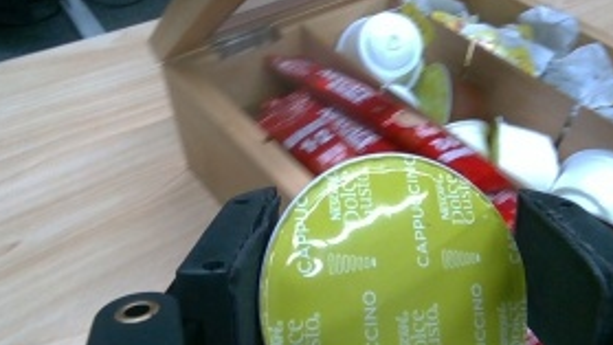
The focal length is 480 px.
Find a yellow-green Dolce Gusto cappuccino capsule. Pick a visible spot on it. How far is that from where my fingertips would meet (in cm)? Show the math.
Where the fingertips would meet: pixel (390, 229), depth ≈ 11.4 cm
Yellow-green Dolce Gusto cappuccino capsule: pixel (396, 308), depth ≈ 7.4 cm
Ahead = object depth - fingertip depth = 7.4 - 11.4 = -4.0 cm
Right of the fingertips ≈ -0.2 cm
Down from the fingertips ≈ 1.0 cm
Total distance = √(ahead² + right² + down²) = √((-4.0)² + (-0.2)² + 1.0²) = 4.1 cm
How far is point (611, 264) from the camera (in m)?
0.063
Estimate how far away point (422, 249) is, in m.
0.078
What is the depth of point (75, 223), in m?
0.260
